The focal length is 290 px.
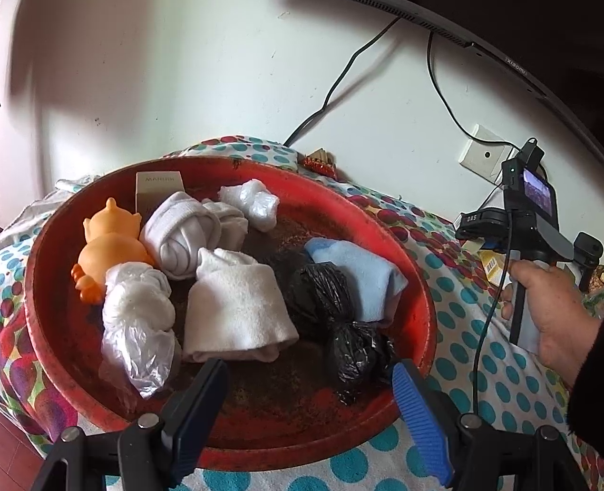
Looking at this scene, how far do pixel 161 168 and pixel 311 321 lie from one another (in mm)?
236

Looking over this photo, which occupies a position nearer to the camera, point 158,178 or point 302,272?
point 302,272

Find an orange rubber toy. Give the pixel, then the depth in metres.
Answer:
(108, 247), 0.161 metres

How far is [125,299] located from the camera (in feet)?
0.42

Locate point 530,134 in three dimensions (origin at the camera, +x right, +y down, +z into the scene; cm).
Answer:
(42.3, -22.8, 39.8)

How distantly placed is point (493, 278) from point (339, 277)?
0.32 m

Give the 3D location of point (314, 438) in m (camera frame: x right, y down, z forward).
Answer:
(0.007, 0.110, 0.142)

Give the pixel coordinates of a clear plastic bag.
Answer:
[139, 325]

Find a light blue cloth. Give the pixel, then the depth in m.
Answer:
(362, 273), 0.221 m

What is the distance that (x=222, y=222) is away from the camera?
23.7 centimetres

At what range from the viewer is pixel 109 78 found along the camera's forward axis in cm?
45.2

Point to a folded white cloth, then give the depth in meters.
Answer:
(238, 306), 0.158 meters

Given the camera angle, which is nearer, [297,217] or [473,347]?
[473,347]

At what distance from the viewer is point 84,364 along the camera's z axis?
0.13m

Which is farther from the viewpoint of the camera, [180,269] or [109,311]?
[180,269]

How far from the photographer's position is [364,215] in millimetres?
323

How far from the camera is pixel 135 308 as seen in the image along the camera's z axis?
12.7cm

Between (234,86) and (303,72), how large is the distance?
12.3cm

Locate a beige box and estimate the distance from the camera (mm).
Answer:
(160,187), 232 mm

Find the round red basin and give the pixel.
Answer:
[53, 335]

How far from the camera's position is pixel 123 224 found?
0.18 meters

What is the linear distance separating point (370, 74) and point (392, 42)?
72mm

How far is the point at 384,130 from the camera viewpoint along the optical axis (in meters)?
0.47
